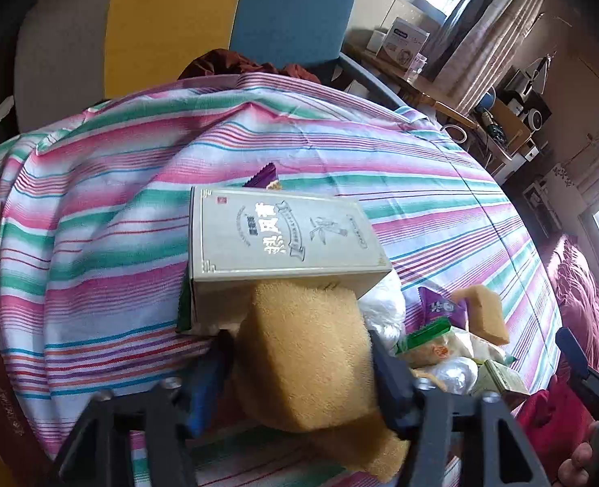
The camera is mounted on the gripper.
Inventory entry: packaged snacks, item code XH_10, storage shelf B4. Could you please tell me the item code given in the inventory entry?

The item code is XH_10.

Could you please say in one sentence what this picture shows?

A dark gripper is at a tan, spongy-looking block in front of a pale box, on a cloth-covered surface with other small packaged items.

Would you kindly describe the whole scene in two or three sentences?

A cloth-covered surface holds a pale printed box, several tan blocks and some small wrapped items, with a dark gripper reaching in from the bottom. Behind it are yellow, grey and blue panels at the top, and a cluttered wooden desk beside a curtain on the right. Part of a person's hand is visible at the lower right edge.

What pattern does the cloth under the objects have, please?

Multicoloured stripes

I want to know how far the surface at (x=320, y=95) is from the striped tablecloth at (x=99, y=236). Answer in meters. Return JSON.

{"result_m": 0.338}

